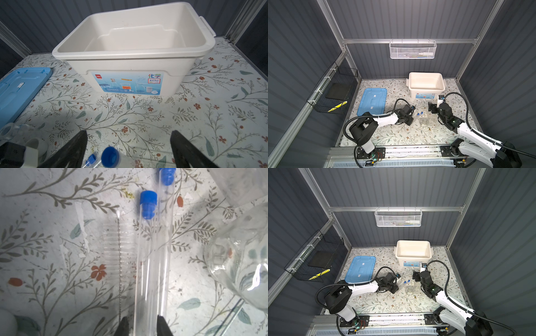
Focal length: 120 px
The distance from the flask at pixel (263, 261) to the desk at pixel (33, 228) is 6.8 inches.
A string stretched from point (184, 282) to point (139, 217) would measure 3.0 inches.
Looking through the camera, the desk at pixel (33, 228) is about 4.2 inches away.
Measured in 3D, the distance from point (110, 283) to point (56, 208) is 2.9 inches.
